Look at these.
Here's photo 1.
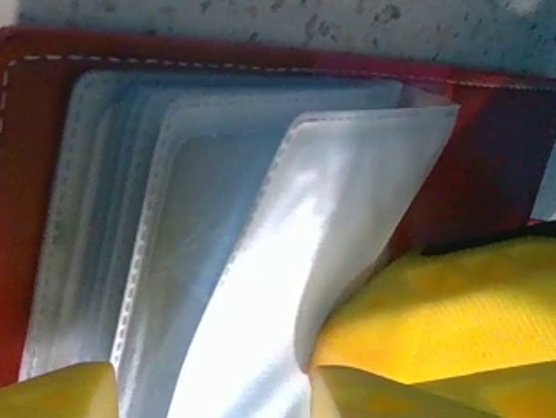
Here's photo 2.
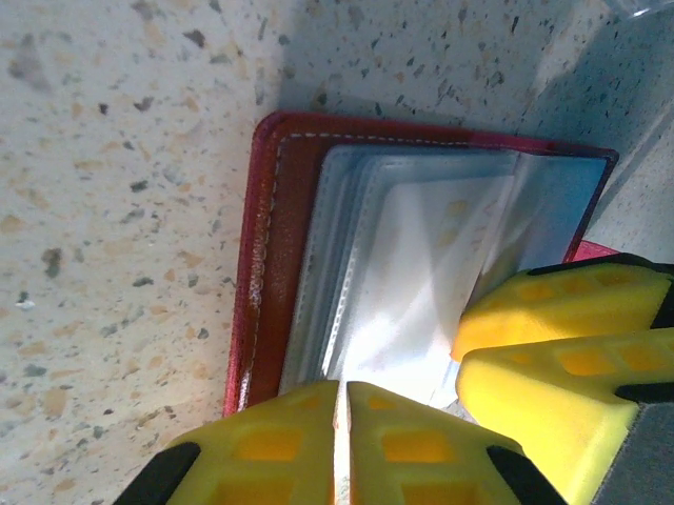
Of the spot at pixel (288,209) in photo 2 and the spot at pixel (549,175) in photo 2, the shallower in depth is the spot at pixel (288,209) in photo 2.
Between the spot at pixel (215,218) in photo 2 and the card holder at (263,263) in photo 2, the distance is 1.1 cm.
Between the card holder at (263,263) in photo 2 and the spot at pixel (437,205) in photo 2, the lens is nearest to the card holder at (263,263) in photo 2.
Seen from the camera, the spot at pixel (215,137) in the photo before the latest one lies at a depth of 9.4 cm.
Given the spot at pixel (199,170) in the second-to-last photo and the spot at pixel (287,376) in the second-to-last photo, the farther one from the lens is the spot at pixel (287,376) in the second-to-last photo.
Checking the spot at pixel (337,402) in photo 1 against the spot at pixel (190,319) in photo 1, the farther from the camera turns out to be the spot at pixel (190,319) in photo 1.
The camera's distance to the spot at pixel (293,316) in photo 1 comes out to 13.2 cm.
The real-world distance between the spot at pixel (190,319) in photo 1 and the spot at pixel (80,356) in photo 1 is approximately 1.7 cm.
